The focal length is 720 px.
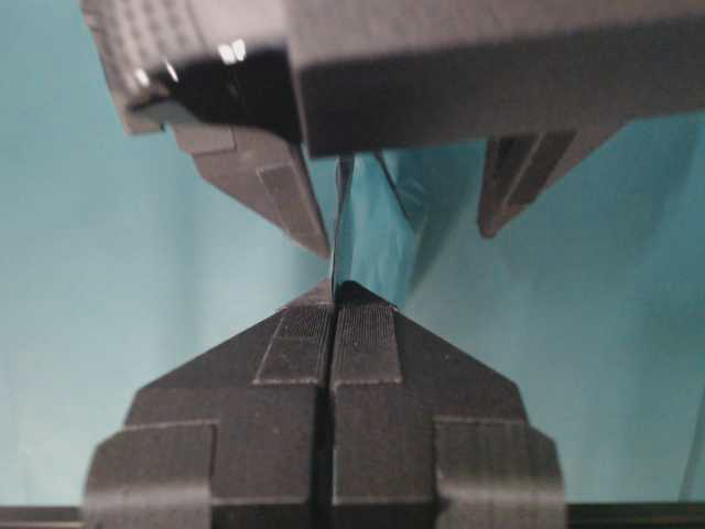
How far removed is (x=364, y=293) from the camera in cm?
14.2

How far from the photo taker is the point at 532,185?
0.158 meters

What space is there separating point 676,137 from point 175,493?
0.874 feet

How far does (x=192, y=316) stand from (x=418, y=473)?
262mm

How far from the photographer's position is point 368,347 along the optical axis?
4.28 inches

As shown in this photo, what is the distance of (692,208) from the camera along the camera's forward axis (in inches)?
11.59

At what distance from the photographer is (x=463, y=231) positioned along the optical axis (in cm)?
30.4

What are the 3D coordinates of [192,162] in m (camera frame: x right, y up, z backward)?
(-0.065, 0.047, -0.301)

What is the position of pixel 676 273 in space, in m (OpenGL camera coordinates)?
(0.140, 0.001, -0.305)

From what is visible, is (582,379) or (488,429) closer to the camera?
(488,429)

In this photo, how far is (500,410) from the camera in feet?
0.275

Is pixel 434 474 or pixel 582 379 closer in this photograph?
pixel 434 474

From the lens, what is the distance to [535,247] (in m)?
0.304

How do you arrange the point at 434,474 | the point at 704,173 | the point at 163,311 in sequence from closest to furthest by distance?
1. the point at 434,474
2. the point at 704,173
3. the point at 163,311

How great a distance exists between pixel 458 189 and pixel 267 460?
23.0cm

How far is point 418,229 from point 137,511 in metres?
0.233

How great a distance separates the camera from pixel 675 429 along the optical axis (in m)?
0.331

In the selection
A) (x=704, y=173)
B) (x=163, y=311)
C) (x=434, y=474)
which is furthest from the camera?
(x=163, y=311)

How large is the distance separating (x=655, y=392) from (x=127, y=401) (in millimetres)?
248

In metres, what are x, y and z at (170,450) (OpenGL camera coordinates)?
(-0.020, -0.019, -0.079)

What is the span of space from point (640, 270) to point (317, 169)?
144 millimetres

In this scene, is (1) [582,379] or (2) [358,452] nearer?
(2) [358,452]

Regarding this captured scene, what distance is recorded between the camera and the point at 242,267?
1.039 ft
